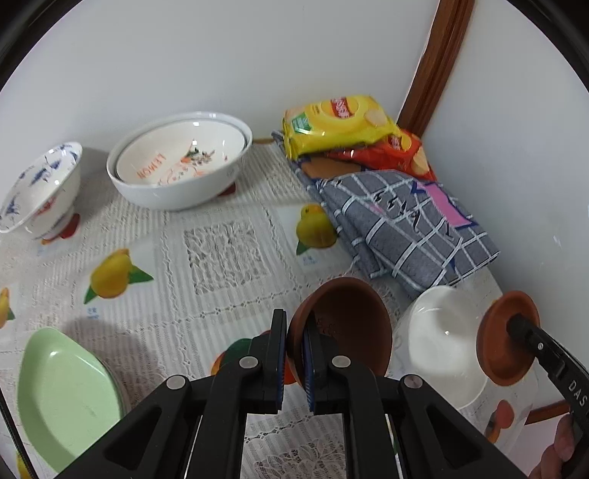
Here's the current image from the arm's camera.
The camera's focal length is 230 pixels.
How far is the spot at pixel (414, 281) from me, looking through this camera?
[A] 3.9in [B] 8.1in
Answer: B
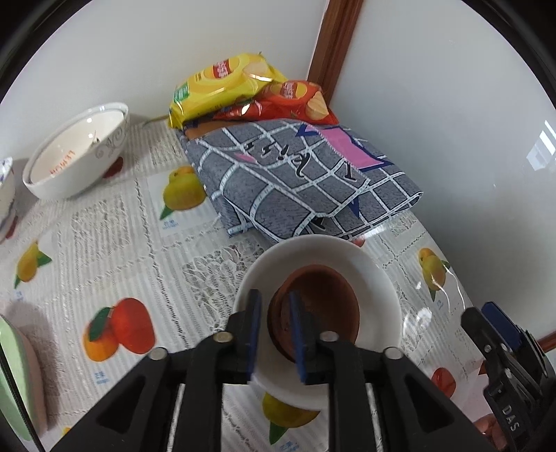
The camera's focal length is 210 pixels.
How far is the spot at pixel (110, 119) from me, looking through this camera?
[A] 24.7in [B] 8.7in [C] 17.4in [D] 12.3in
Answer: B
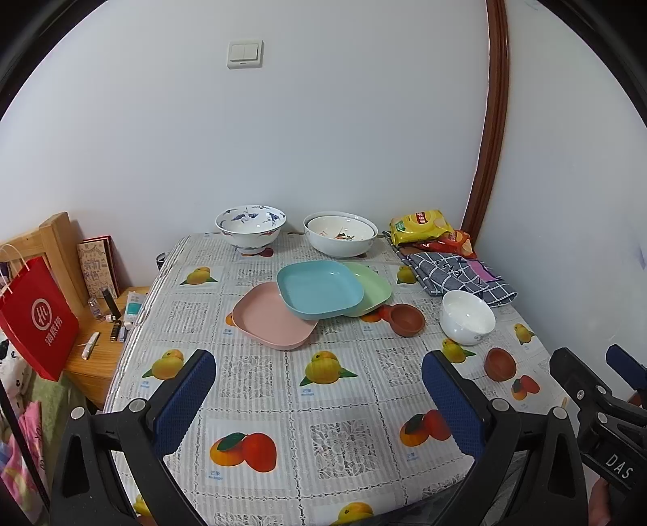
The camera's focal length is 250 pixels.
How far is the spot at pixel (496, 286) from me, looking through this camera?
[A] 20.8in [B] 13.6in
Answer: A
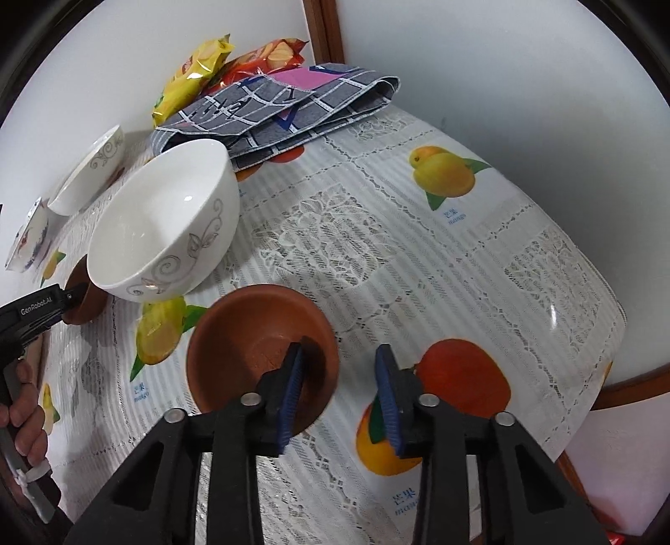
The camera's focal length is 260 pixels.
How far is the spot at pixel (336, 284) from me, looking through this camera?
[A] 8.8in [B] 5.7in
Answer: B
